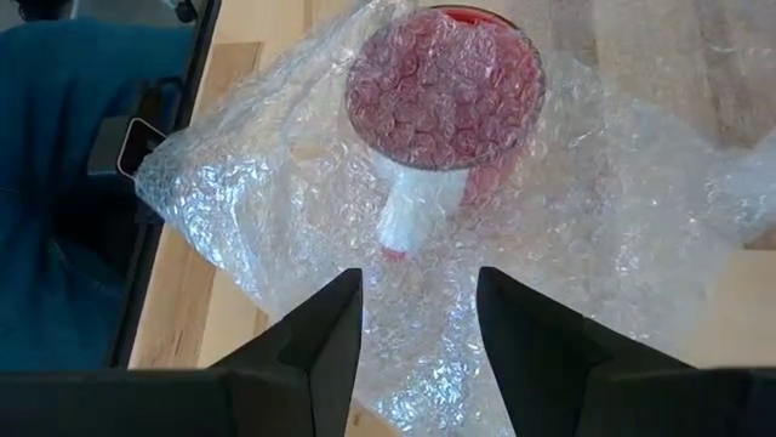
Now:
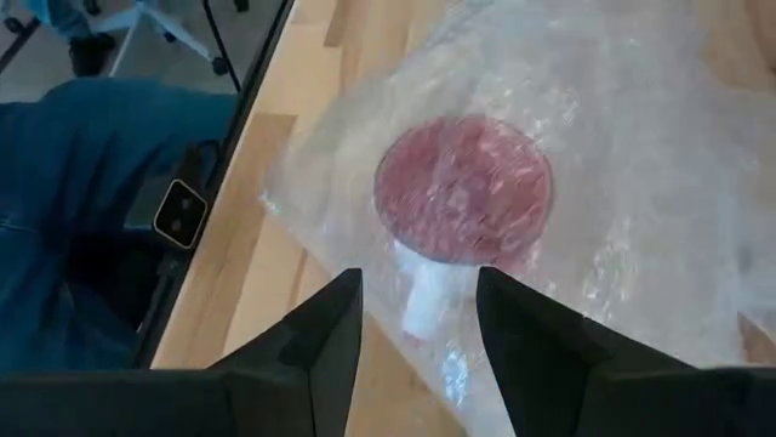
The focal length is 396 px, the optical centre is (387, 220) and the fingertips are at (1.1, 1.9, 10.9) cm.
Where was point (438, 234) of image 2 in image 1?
[417, 137]
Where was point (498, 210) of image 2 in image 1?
[484, 98]
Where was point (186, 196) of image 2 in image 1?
[151, 137]
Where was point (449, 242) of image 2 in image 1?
[429, 144]
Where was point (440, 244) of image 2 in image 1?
[420, 148]
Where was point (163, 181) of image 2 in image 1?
[121, 120]
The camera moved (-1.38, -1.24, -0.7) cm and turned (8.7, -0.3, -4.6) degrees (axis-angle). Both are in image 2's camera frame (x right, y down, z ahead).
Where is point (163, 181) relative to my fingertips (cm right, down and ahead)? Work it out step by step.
In image 1: (121, 120)
Lens distortion: small
Without the rotation = (121, 120) rotated by (-8.7, 0.3, 4.6) degrees = (138, 162)
Parallax in x = 138 - 163 = -25 px
Pixels from centre = 138 - 387 = -249 px
Depth = (focal length × move right - pixels from centre × move ahead) / parallax = (396 × (-1.38) - (-249) × (-0.7)) / (-25) = (-546.48 - 174.3) / (-25) = -720.78 / (-25) = 28.8 cm
Right of the camera ≈ -16.5 cm
Down from the camera ≈ -2.9 cm
Offset = (right, down, depth) - fingertips = (-16.5, -2.9, 28.8) - (1.1, 1.9, 10.9) = (-17.6, -4.8, 17.9) cm
Would the fingertips close on that exact spot? no
